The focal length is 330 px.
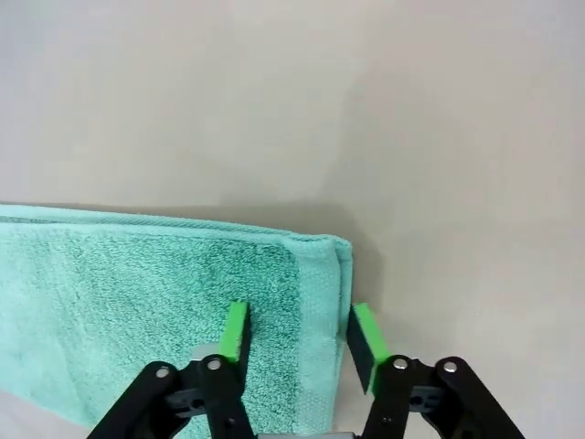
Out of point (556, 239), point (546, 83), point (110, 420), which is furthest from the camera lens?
point (556, 239)

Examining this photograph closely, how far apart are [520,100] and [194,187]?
5.73 inches

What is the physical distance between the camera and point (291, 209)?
5.35 inches

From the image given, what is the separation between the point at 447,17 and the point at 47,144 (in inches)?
7.78

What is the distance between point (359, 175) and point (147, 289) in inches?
4.56

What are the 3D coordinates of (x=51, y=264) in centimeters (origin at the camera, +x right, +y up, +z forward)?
(-14.4, -2.4, 15.9)

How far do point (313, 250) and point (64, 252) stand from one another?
138 mm

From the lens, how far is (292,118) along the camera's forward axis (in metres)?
0.124

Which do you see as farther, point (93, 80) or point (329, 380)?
point (329, 380)

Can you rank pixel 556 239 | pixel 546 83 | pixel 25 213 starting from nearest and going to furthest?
pixel 546 83 < pixel 556 239 < pixel 25 213

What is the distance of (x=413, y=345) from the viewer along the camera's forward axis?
0.151m

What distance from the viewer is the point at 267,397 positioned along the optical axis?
0.542ft

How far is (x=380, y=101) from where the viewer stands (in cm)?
11.9

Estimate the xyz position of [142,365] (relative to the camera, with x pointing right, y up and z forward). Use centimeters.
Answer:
(-9.2, -8.5, 17.4)

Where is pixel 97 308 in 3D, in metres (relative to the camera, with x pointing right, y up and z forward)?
(-0.113, -0.049, 0.164)

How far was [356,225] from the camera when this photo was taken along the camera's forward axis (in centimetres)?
13.5

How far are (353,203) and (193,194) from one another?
6.7 cm

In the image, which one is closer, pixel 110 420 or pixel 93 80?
pixel 110 420

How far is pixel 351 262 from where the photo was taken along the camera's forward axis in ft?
0.449

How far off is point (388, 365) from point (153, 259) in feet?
0.374

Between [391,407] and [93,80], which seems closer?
[391,407]

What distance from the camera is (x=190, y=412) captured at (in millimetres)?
91

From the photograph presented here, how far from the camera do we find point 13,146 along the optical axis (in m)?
0.140
